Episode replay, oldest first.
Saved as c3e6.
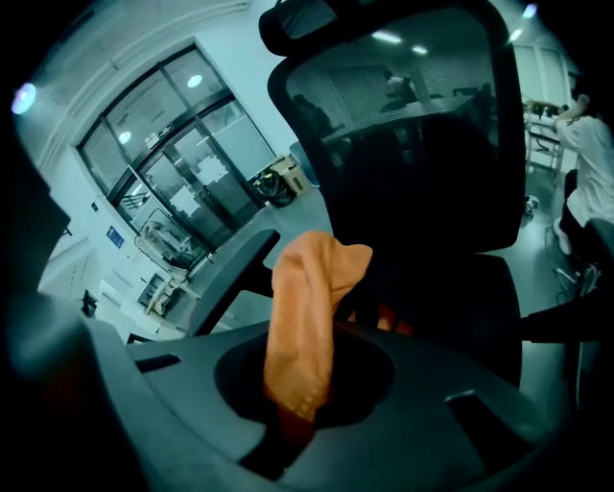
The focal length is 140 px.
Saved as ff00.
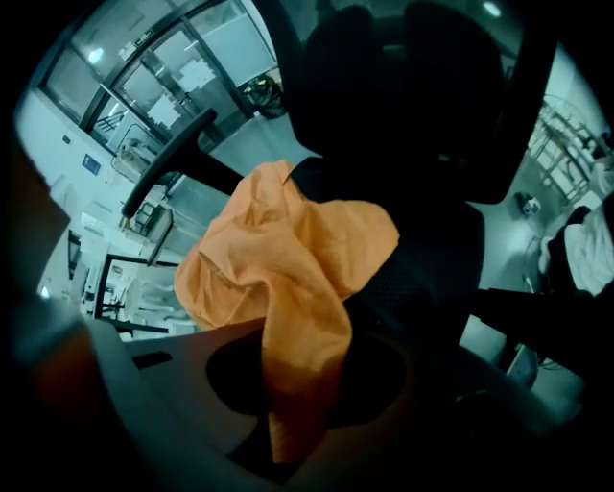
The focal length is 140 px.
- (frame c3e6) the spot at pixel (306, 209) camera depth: 1.96m.
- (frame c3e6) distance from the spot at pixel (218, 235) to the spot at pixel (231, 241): 0.40m.
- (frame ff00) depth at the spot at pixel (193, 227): 1.22m.
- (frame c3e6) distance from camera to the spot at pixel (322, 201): 1.90m.
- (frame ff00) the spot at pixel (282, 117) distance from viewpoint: 1.73m.
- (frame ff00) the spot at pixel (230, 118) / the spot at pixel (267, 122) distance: 0.95m.
